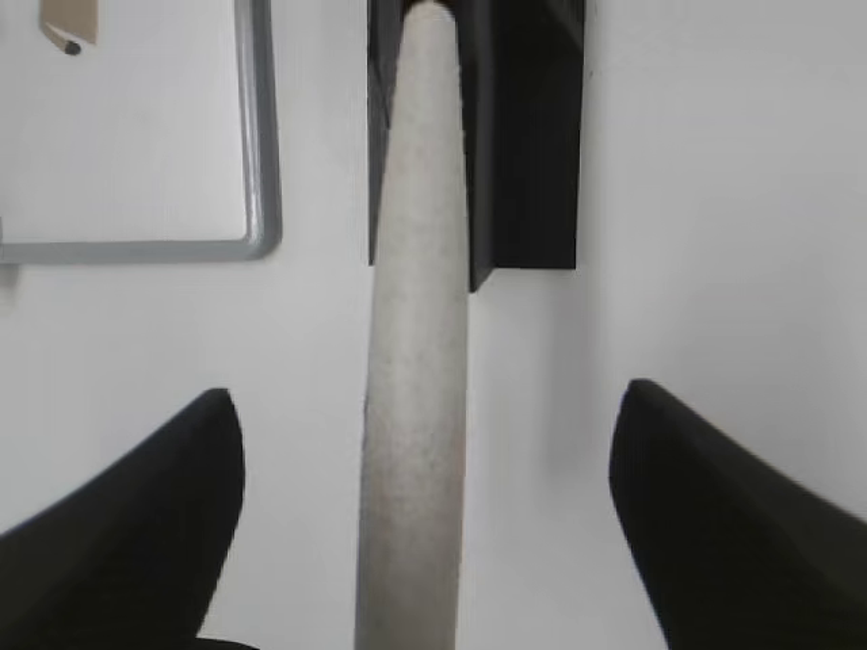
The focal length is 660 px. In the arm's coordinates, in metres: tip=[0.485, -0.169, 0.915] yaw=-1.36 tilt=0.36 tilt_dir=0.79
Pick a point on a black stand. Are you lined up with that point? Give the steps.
Black stand: pixel (523, 134)
Spot straight below the gripper: (429, 439)
Error right in the image ≈ 0.011 m
Error up in the image ≈ 0.069 m
Image right, in the arm's axes = (cos(yaw), sin(yaw)) = (cos(-1.36), sin(-1.36)) = (0.209, -0.978)
Image up, in the arm's axes = (-sin(yaw), cos(yaw)) = (0.978, 0.209)
Move = error right × image right + error up × image up = 0.011 × (0.209, -0.978) + 0.069 × (0.978, 0.209) = (0.070, 0.004) m
New position = tip + move = (0.485, -0.169) + (0.070, 0.004) = (0.555, -0.165) m
Length of the move = √(0.070² + 0.004²) = 0.070 m
Lined up (within 0.02 m)? 0.070 ≥ 0.02, so no
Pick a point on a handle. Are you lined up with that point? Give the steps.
Handle: pixel (412, 339)
Spot straight below the gripper: (429, 439)
Error right in the image ≈ -0.001 m
Error up in the image ≈ 0.021 m
Image right, in the arm's axes = (cos(yaw), sin(yaw)) = (cos(-1.36), sin(-1.36)) = (0.209, -0.978)
Image up, in the arm's axes = (-sin(yaw), cos(yaw)) = (0.978, 0.209)
Move = error right × image right + error up × image up = -0.001 × (0.209, -0.978) + 0.021 × (0.978, 0.209) = (0.020, 0.005) m
New position = tip + move = (0.485, -0.169) + (0.020, 0.005) = (0.505, -0.164) m
Length of the move = √(0.020² + 0.005²) = 0.021 m
Lined up (within 0.02 m)? 0.021 ≥ 0.02, so no
